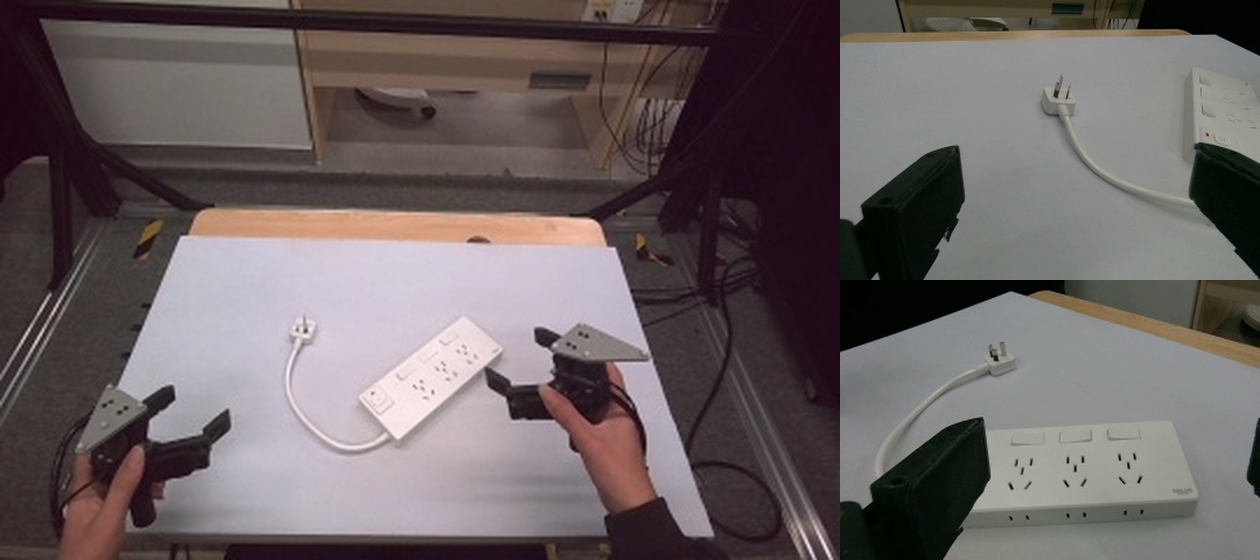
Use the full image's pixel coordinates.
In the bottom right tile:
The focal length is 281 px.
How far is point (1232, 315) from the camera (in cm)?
187.4
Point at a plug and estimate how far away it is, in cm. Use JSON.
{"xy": [999, 361], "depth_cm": 37.7}
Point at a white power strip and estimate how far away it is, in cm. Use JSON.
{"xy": [1090, 470], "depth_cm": 22.8}
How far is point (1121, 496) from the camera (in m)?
0.208
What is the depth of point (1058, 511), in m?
0.207
